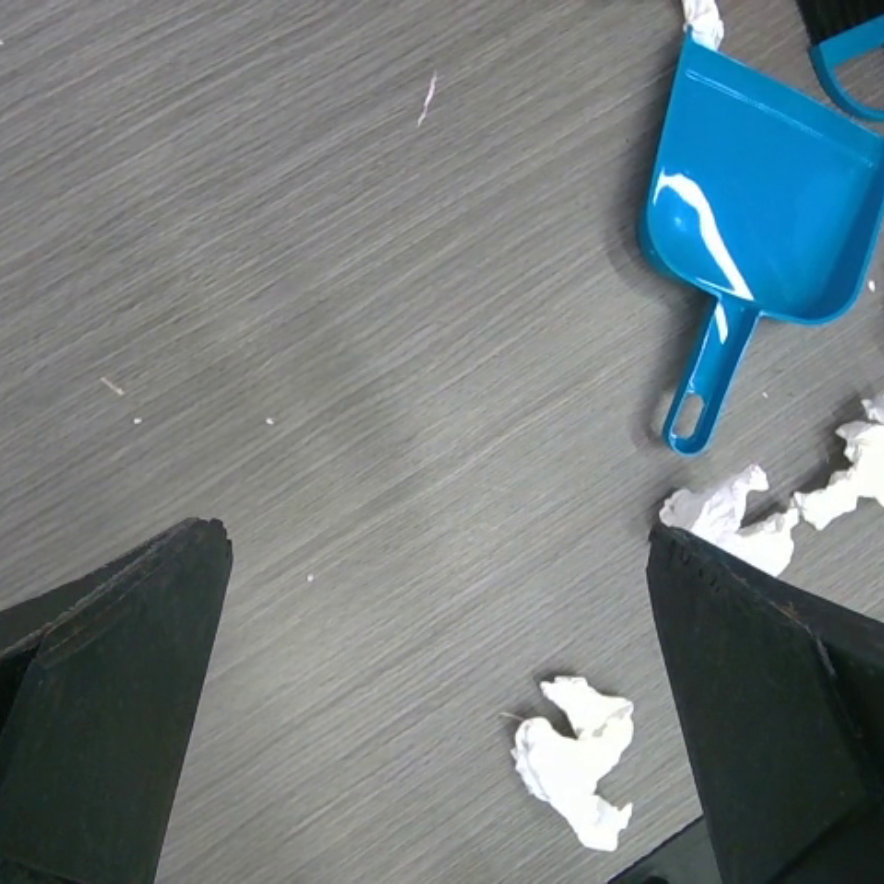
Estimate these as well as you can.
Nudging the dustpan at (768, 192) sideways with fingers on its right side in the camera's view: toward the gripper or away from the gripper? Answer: toward the gripper
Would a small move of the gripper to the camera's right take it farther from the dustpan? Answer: no
